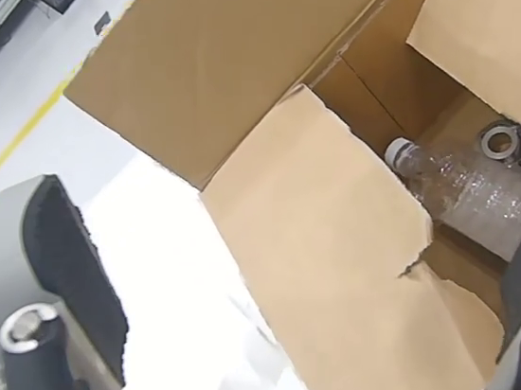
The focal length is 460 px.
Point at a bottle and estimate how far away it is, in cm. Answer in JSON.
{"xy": [483, 198], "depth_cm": 36.6}
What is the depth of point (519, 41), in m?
0.28
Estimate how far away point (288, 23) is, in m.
0.33
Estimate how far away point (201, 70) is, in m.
0.33
